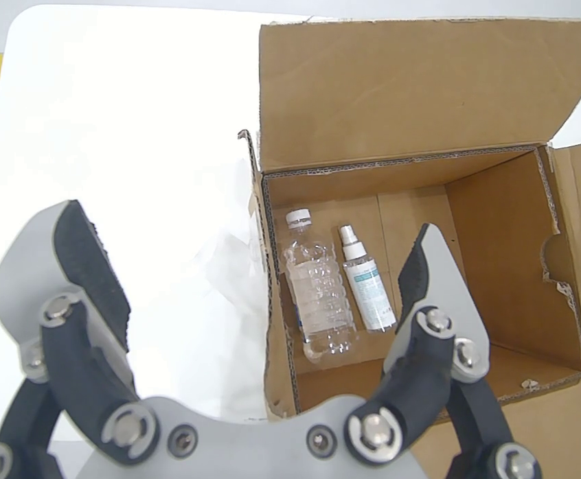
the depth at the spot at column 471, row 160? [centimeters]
36.5 cm
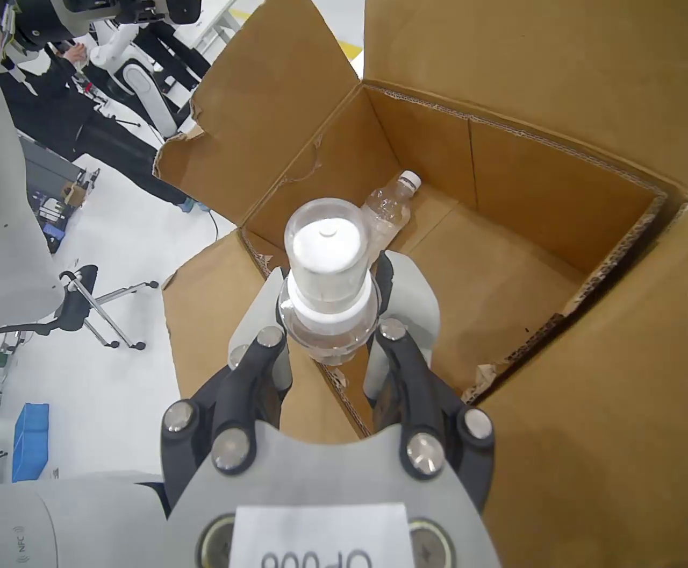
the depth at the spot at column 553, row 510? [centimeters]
9.7 cm
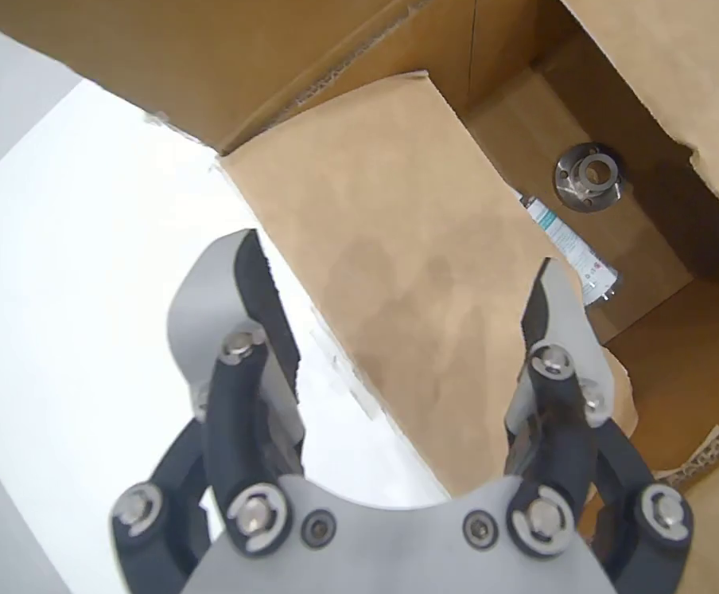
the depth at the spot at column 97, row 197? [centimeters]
38.1 cm
